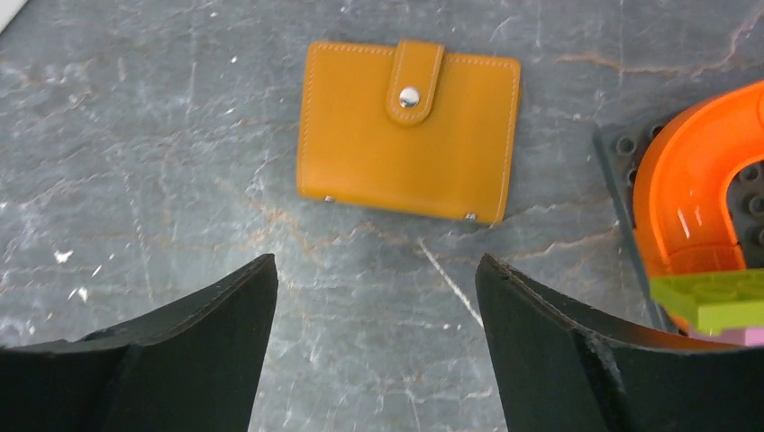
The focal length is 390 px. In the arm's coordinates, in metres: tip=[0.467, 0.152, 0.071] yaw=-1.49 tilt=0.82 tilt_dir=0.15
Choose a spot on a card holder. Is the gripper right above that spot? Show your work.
Card holder: at (410, 129)
Where the gripper would land: (385, 240)
Gap right in the image ≈ 0.014 m
Gap up in the image ≈ 0.056 m
Image right, in the arm's axes = (cos(yaw), sin(yaw)) = (cos(-1.49), sin(-1.49)) = (0.081, -0.997)
Image up, in the arm's axes = (-sin(yaw), cos(yaw)) = (0.997, 0.081)
Move = gap right × image right + gap up × image up = 0.014 × (0.081, -0.997) + 0.056 × (0.997, 0.081) = (0.057, -0.009) m
Target = tip + move = (0.467, 0.152) + (0.057, -0.009) = (0.524, 0.143) m
Length of the move = √(0.057² + (-0.009)²) = 0.058 m
Lined up (within 0.02 m)? 0.058 ≥ 0.02, so no
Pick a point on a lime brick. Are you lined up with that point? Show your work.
Lime brick: at (711, 292)
Where the gripper would land: (385, 240)
Gap right in the image ≈ 0.130 m
Gap up in the image ≈ -0.014 m
Image right, in the arm's axes = (cos(yaw), sin(yaw)) = (cos(-1.49), sin(-1.49)) = (0.081, -0.997)
Image up, in the arm's axes = (-sin(yaw), cos(yaw)) = (0.997, 0.081)
Move = gap right × image right + gap up × image up = 0.130 × (0.081, -0.997) + (-0.014) × (0.997, 0.081) = (-0.003, -0.131) m
Target = tip + move = (0.467, 0.152) + (-0.003, -0.131) = (0.464, 0.021) m
Length of the move = √((-0.003)² + (-0.131)²) = 0.131 m
Lined up (within 0.02 m)? 0.131 ≥ 0.02, so no
